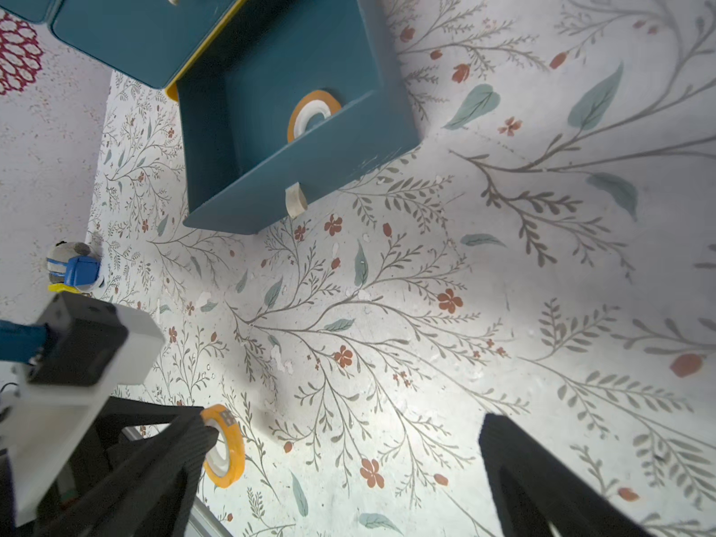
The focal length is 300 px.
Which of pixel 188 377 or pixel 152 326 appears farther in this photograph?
pixel 188 377

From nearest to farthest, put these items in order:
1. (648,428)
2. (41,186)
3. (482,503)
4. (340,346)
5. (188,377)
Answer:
(648,428), (482,503), (340,346), (188,377), (41,186)

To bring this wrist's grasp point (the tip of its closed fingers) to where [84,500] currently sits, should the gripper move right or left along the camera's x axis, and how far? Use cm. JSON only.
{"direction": "left", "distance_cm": 5.3}

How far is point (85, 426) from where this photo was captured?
0.145 metres

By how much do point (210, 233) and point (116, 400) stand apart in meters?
0.183

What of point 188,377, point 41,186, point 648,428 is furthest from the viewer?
point 41,186

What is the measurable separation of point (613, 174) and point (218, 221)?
0.262m

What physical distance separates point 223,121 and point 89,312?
23.2cm

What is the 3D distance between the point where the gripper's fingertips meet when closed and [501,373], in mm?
118

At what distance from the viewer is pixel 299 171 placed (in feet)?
0.679

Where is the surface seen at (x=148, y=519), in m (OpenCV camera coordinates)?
(-0.054, 0.060, 0.075)

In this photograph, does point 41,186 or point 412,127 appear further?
point 41,186

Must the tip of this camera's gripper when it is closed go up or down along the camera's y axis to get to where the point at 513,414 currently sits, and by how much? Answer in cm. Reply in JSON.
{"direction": "down", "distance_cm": 2.6}

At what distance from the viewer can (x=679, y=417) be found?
5.54 inches

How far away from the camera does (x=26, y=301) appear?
21.73 inches

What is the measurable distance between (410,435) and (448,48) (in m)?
0.242

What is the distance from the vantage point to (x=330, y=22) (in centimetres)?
25.6

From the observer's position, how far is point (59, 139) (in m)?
0.555

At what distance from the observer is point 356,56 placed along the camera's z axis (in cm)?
24.1

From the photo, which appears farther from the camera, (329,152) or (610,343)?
(329,152)

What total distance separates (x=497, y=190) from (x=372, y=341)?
0.406ft

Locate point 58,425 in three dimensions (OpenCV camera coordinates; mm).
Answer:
(-148, 72, 142)

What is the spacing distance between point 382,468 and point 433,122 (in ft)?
0.733

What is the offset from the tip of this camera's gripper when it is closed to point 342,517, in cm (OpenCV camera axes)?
(-0.7, 12.0, 12.5)

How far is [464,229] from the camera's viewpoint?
0.631 ft

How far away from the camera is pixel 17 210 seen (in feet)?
1.711

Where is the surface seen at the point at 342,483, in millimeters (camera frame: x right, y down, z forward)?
(-12, 148, 224)
